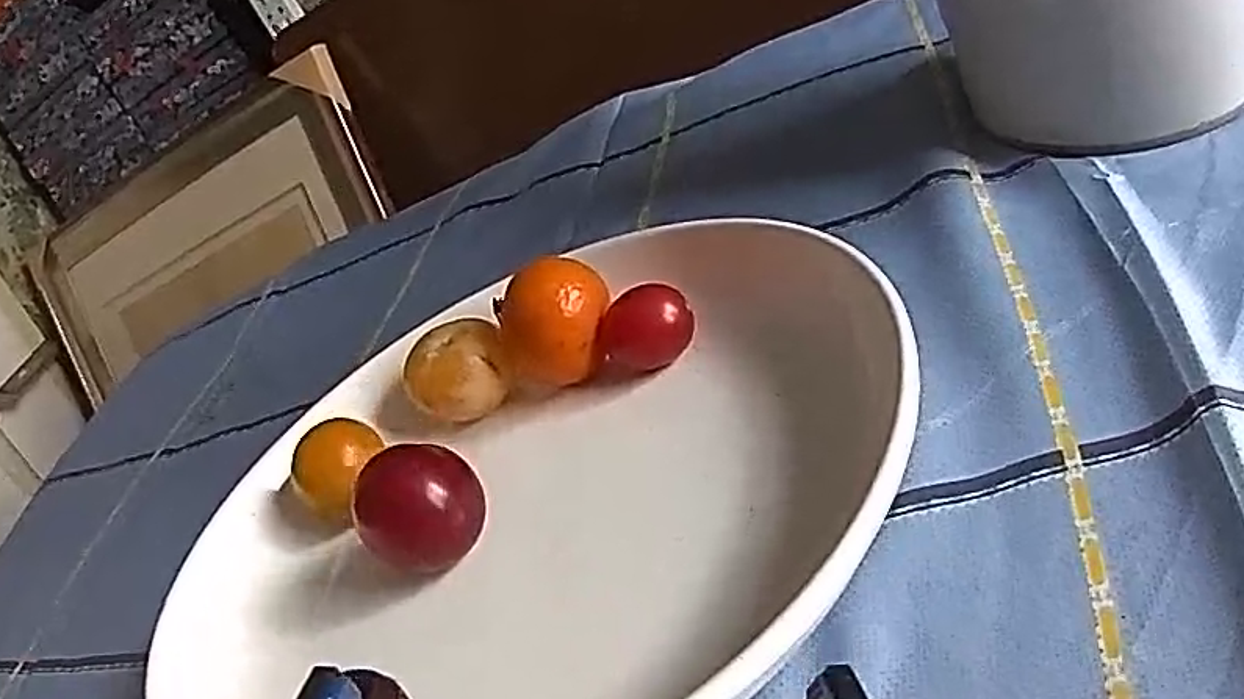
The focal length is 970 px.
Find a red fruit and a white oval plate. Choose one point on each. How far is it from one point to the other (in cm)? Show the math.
Red fruit: pixel (420, 502), depth ≈ 27.9 cm
White oval plate: pixel (679, 524), depth ≈ 26.9 cm
Gap in the image plane ≈ 7.5 cm
Depth gap = 27.9 - 26.9 = 1.0 cm
Distance = sqrt(gap in the image plane^2 + depth gap^2) = sqrt(7.5^2 + 1.0^2) = 7.6 cm
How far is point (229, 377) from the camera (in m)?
0.580
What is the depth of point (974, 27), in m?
0.331
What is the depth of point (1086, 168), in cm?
31.2
